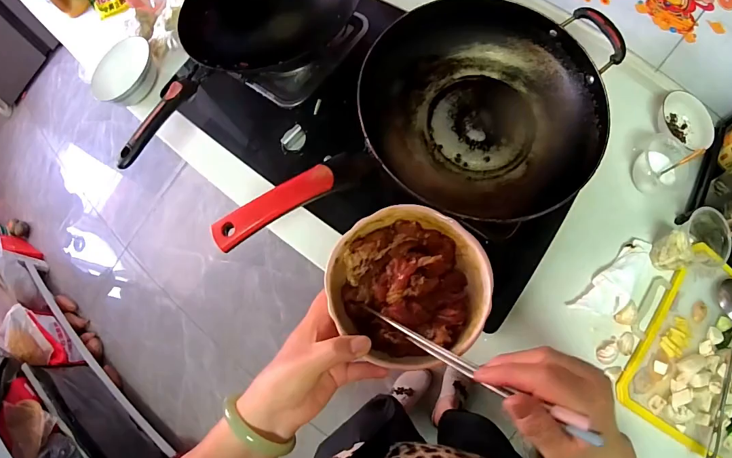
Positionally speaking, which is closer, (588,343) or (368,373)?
(368,373)

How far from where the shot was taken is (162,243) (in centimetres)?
154.3

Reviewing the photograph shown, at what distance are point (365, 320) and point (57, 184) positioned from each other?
2.181 meters

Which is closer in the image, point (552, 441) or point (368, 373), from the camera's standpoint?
point (552, 441)

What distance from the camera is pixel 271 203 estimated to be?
17.01 inches

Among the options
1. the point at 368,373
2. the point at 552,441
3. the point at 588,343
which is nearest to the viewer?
the point at 552,441

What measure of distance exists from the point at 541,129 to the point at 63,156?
3.943 metres

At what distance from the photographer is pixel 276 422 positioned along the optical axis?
1.071 ft

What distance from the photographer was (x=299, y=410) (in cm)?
33.5

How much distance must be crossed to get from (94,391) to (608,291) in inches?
57.58

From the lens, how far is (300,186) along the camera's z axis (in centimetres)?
43.5

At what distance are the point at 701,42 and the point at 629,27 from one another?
0.135 m

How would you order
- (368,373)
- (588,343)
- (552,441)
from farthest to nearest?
(588,343) > (368,373) > (552,441)

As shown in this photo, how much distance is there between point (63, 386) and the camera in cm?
97.6

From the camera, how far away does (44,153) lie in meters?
1.726

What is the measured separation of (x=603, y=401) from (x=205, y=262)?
4.801 feet

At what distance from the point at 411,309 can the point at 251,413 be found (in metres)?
0.164

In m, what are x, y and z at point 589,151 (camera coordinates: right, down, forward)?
(0.288, -0.098, 0.478)

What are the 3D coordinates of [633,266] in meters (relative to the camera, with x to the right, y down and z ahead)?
(0.402, 0.064, 0.535)

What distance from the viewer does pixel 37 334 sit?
1.131 metres

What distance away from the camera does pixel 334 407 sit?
4.129 feet

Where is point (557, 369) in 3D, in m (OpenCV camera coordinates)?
(0.121, 0.092, 0.237)
